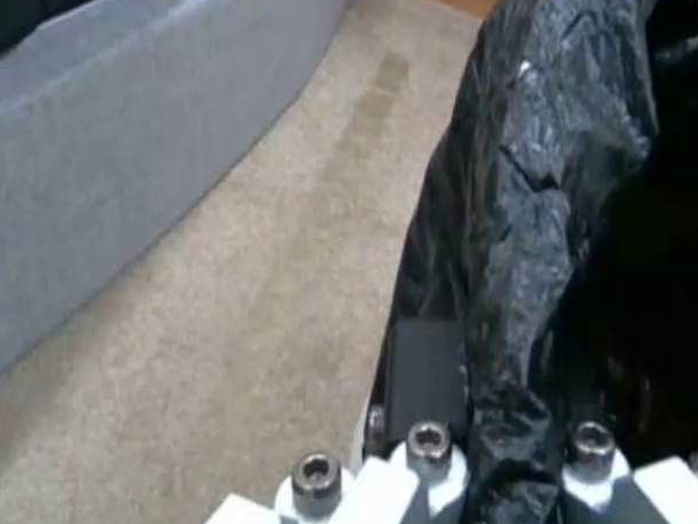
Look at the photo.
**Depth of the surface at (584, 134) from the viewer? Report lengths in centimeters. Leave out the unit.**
10.7

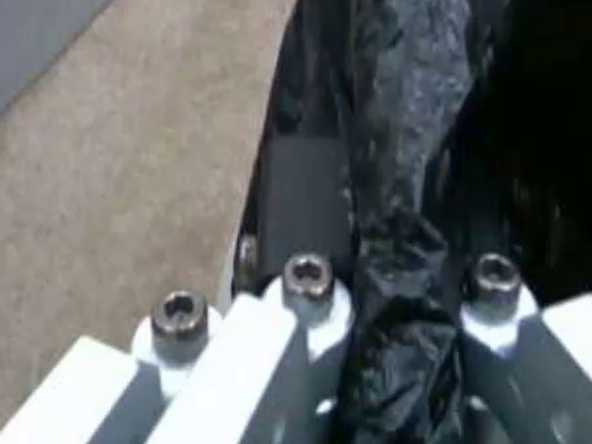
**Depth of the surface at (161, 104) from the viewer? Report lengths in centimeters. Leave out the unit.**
63.0

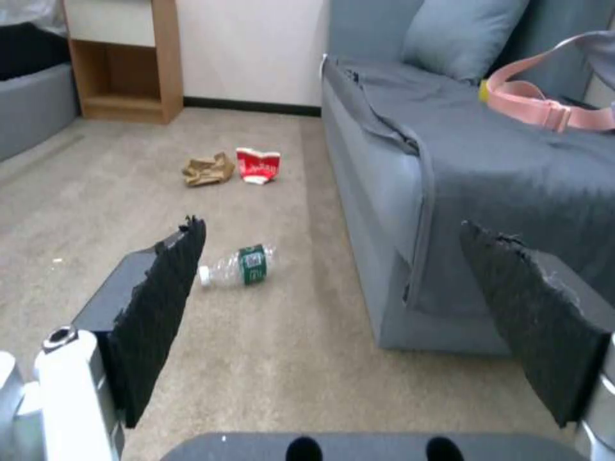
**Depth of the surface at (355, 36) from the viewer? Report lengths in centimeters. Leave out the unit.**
163.9

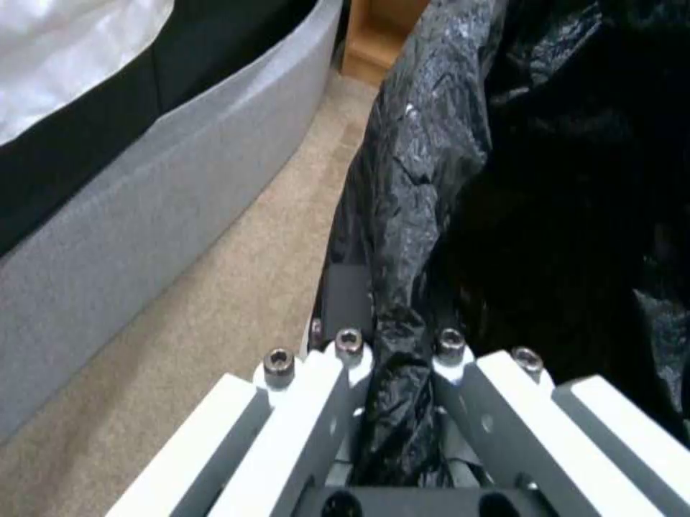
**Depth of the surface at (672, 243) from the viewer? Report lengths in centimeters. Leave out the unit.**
19.0

